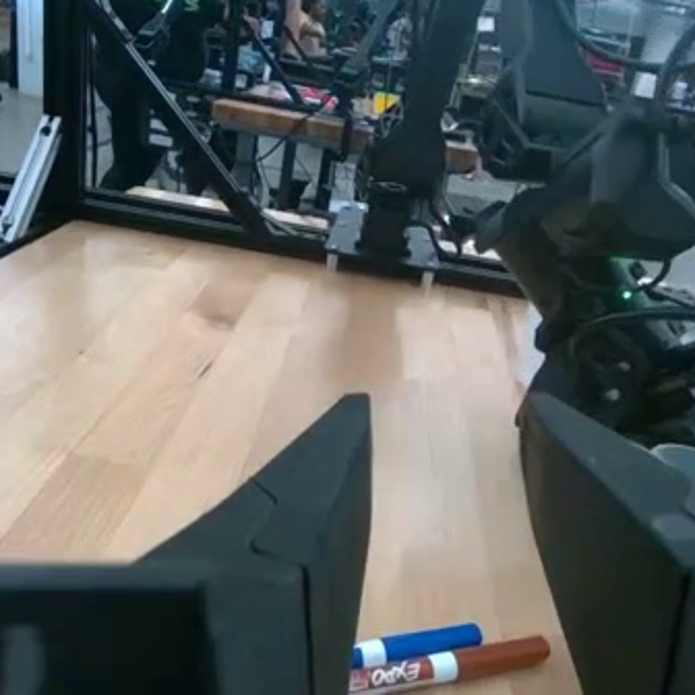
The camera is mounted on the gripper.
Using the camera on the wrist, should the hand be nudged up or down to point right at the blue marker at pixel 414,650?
Move down in the image.
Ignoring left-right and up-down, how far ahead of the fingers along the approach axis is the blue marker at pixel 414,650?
The blue marker at pixel 414,650: 12.4 cm.
